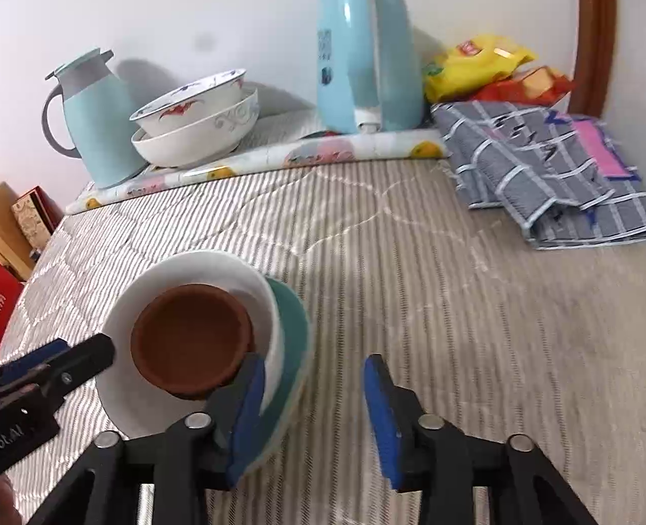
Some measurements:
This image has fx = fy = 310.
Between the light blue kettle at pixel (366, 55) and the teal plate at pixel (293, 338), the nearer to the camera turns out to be the teal plate.
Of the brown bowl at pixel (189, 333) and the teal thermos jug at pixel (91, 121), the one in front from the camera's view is the brown bowl.
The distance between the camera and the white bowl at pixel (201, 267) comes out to 186 millimeters.
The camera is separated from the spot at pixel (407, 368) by 196 millimeters.
